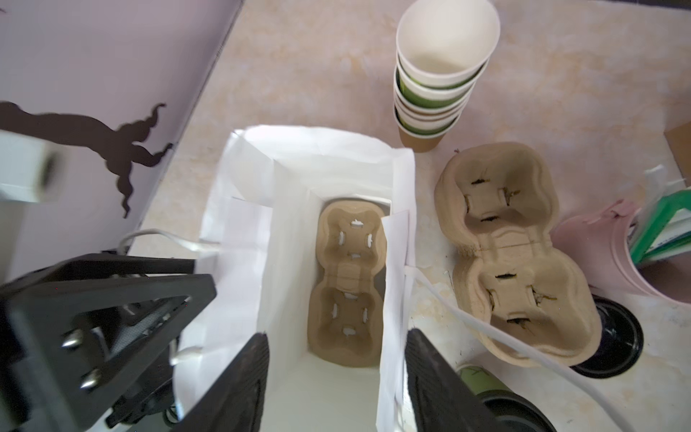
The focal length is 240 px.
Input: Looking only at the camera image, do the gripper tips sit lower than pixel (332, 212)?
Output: yes
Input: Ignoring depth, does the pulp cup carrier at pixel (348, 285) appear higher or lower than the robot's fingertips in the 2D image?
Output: higher
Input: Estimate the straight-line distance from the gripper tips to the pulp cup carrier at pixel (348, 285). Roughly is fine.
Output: 30 cm
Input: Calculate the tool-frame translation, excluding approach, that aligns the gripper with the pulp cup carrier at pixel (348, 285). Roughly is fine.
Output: 2 cm right, then 19 cm down
